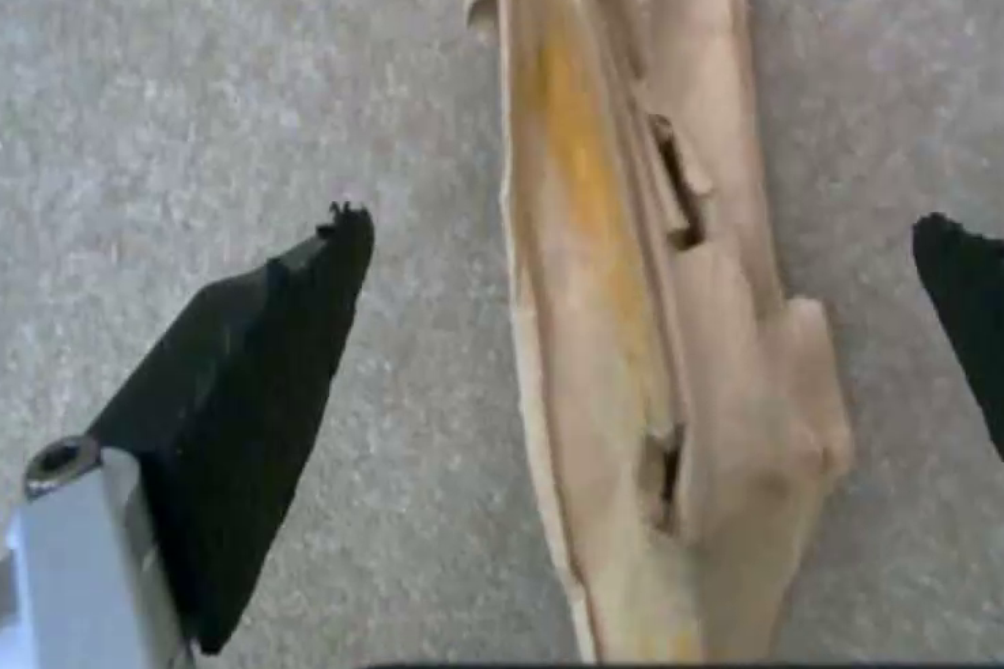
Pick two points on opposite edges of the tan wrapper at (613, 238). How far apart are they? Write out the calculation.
True size ≈ 7.8 cm
Edges: (508, 257), (768, 212)
Size in the image = √((768 - 508)² + (257 - 212)²) = 264 px
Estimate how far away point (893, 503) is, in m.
0.20
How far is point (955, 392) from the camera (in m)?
0.20
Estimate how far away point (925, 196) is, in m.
0.20
